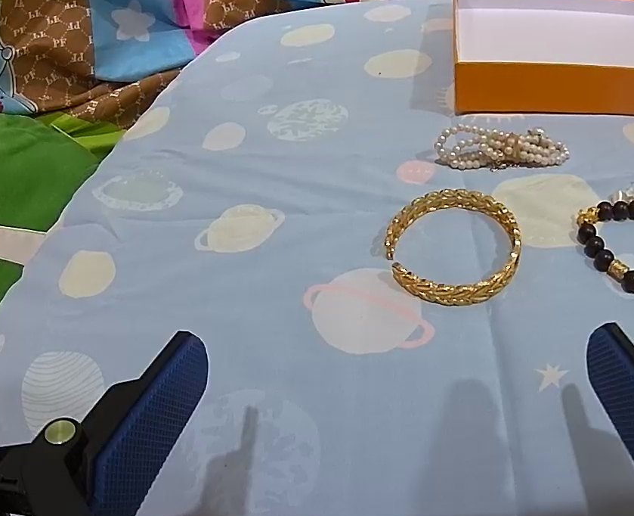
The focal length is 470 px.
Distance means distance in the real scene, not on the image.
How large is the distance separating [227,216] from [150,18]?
47.7 centimetres

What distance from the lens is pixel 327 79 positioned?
32.5 centimetres

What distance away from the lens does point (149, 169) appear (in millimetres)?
290

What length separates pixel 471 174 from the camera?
0.221 metres

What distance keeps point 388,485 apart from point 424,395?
34 millimetres

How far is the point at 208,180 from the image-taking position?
0.872 feet

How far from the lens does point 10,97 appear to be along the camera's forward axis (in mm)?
453

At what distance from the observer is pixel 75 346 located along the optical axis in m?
0.199

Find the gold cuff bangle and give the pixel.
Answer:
(454, 256)

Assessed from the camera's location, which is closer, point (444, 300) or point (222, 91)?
point (444, 300)

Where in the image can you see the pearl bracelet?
(503, 150)

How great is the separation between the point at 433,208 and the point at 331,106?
0.407 feet

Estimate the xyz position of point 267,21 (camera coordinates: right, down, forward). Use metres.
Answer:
(-0.061, -0.252, 0.458)

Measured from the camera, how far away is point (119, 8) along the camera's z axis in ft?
1.698

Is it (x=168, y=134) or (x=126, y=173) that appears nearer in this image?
(x=126, y=173)

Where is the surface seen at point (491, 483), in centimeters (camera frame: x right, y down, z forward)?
(5.0, 7.2, 12.5)

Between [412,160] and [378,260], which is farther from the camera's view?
[412,160]

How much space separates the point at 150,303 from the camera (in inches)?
8.21

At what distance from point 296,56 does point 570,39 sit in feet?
0.762
